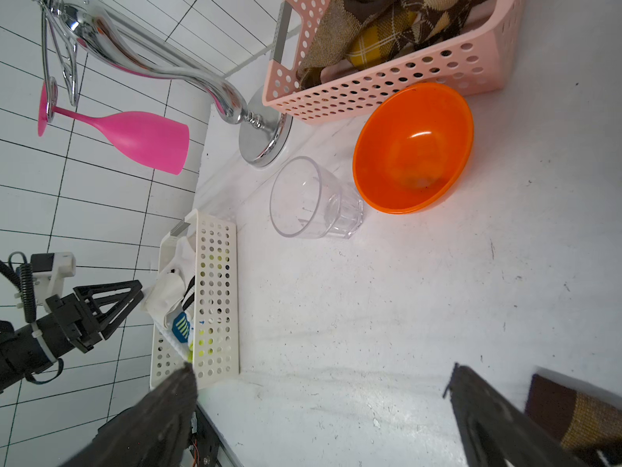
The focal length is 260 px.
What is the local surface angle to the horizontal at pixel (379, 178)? 61°
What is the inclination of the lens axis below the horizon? 44°
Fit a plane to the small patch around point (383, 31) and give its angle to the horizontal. 56°
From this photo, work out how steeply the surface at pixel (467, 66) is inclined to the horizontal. 86°
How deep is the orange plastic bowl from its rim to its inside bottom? 4.6 centimeters
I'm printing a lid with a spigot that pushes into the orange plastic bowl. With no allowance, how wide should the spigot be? 10.1 centimeters
